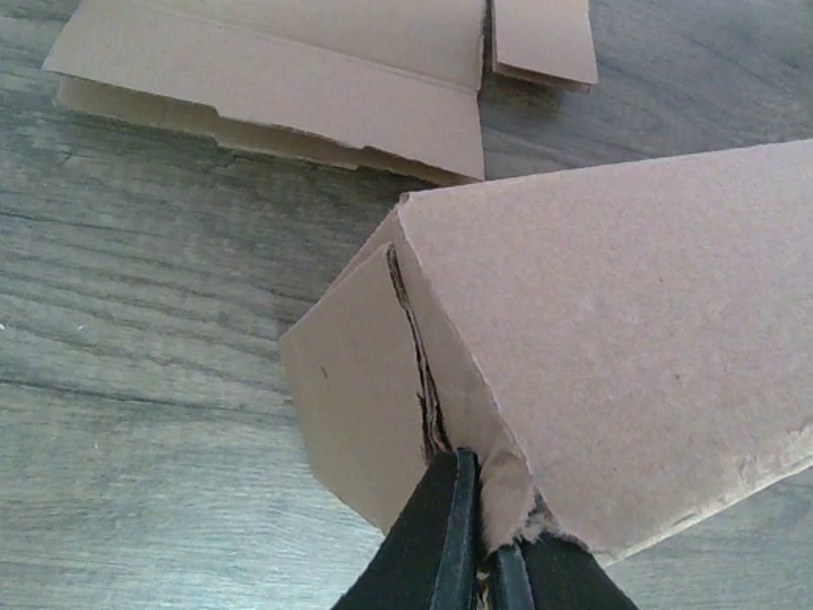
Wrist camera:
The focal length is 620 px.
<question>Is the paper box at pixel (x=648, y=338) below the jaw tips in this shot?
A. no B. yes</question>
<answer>A</answer>
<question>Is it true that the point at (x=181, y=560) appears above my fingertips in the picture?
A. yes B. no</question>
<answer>B</answer>
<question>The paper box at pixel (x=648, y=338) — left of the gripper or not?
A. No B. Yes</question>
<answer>A</answer>
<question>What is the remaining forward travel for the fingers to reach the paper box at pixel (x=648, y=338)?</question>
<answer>1.2cm</answer>
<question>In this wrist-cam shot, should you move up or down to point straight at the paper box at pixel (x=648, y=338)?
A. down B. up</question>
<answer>B</answer>
